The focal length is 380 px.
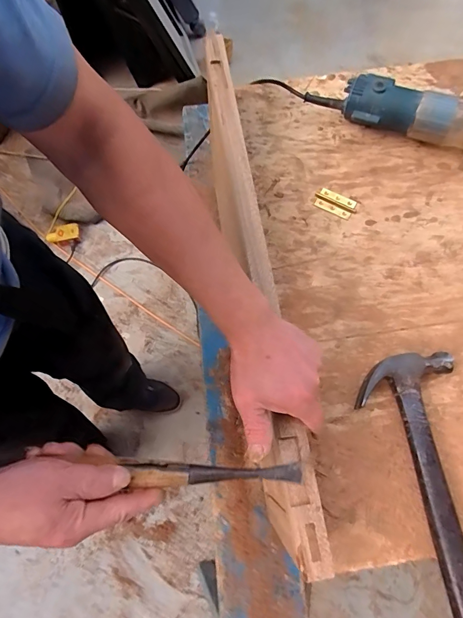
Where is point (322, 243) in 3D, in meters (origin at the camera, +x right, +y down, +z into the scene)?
(0.141, -0.100, 0.581)

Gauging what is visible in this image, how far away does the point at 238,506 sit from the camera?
2.150ft

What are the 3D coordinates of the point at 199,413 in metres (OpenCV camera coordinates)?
(-0.103, 0.332, 1.202)

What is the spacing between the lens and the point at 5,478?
0.288 m

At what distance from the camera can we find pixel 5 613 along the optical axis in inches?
39.80

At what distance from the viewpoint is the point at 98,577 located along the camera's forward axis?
1035 millimetres

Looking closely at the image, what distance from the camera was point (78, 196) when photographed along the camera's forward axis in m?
1.375

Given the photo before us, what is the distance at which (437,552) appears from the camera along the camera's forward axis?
41.8 centimetres

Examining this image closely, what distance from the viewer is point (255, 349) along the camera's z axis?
0.360m

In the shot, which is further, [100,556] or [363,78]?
[100,556]

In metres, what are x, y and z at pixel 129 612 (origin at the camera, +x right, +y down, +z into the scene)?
(-0.272, 0.810, 1.006)

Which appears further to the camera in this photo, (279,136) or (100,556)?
(100,556)

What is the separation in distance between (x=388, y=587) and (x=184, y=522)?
1.898 ft

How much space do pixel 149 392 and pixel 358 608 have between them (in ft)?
2.687

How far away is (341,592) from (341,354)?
87.8 centimetres

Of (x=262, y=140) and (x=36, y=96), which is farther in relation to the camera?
(x=262, y=140)

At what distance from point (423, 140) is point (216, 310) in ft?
1.672

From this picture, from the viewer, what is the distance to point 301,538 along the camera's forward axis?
13.61 inches

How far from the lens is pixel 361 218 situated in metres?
0.592

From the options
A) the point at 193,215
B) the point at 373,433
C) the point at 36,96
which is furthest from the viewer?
the point at 373,433

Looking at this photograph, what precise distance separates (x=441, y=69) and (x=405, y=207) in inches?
12.68

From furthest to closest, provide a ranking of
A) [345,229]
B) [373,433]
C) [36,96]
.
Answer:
[345,229] → [373,433] → [36,96]

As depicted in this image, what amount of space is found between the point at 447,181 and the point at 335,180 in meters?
0.182
